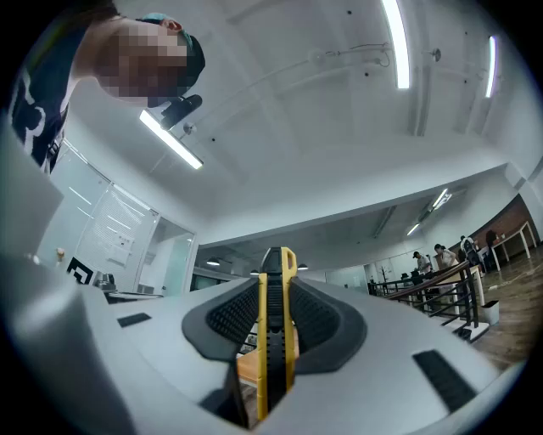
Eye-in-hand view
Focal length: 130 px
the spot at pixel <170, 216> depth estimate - 2.529 meters.
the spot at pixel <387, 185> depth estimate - 1.584 meters.
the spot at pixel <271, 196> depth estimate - 2.611 meters.
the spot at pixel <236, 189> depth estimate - 3.374 meters.
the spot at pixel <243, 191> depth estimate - 3.175 meters.
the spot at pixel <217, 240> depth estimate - 2.739 meters.
